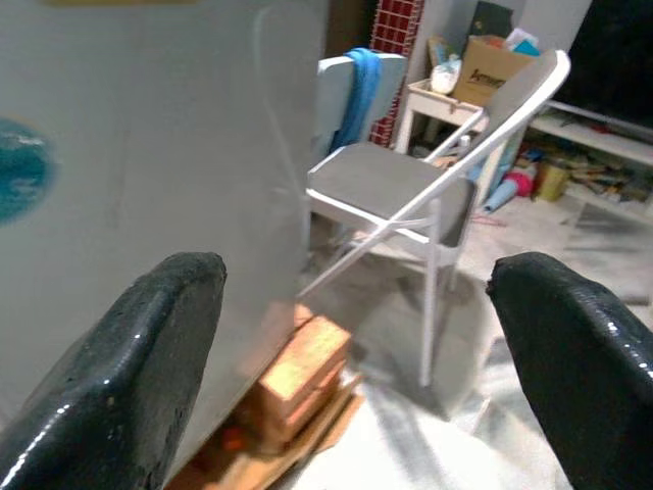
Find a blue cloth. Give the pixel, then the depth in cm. x=357, y=87, 104.3cm
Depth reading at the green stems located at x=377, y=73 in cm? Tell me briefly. This photo doesn't show any green stems.
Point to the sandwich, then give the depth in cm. I can't tell, because I don't see any sandwich.
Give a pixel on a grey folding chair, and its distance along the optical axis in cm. x=394, y=189, 97.2cm
